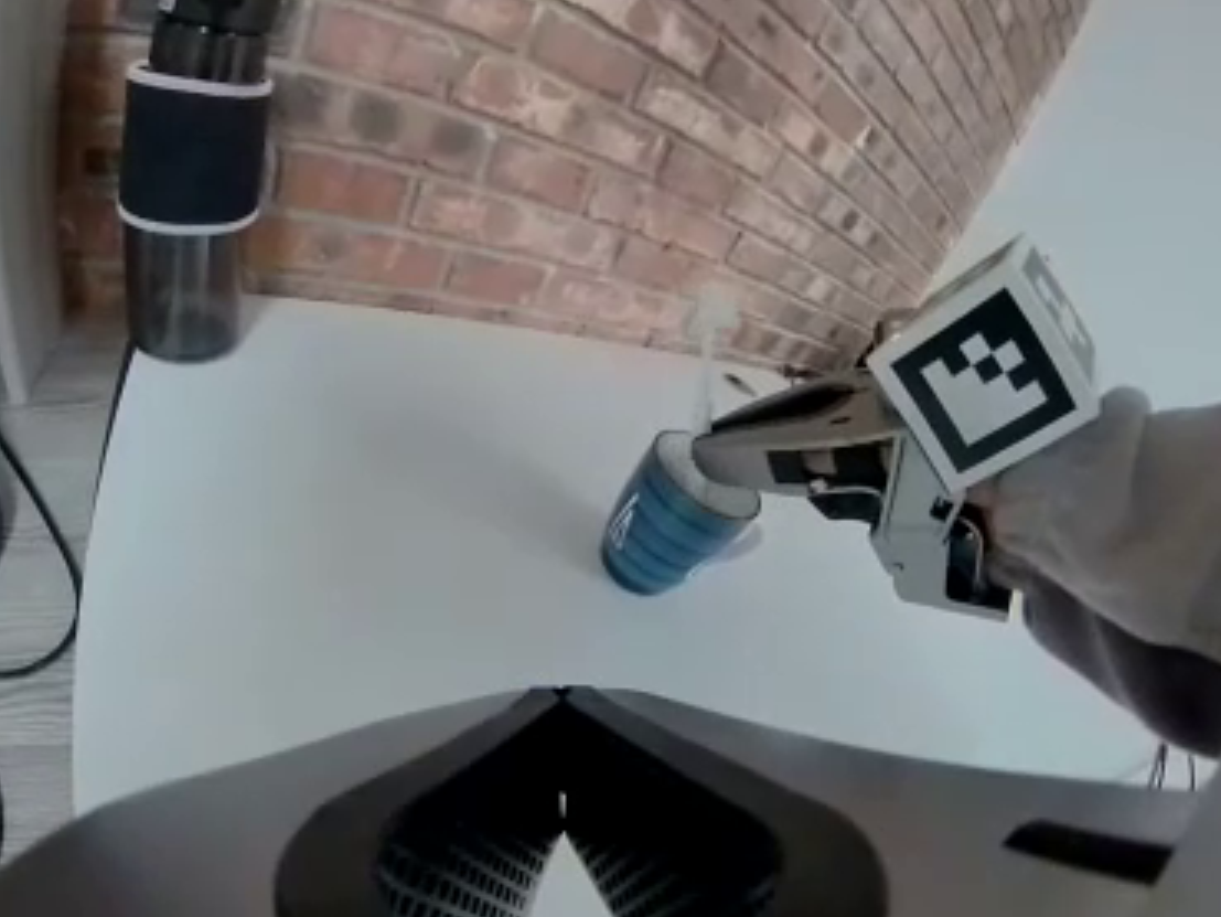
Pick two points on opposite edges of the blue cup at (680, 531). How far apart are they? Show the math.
Actual size ~ 6.9 cm
Endpoints: (626, 483), (712, 561)
Size in pixels = sqrt((712 - 626)**2 + (561 - 483)**2) = 116 px
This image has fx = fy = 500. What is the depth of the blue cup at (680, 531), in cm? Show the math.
Depth = focal length * actual size / size in pixels = 500 * 6.9 / 116 = 29.7 cm
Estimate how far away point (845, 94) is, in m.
0.52
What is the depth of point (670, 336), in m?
0.70
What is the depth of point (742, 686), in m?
0.30
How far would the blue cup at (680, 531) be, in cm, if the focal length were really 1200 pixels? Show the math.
Depth = focal length * actual size / size in pixels = 1200 * 6.9 / 116 = 71.4 cm
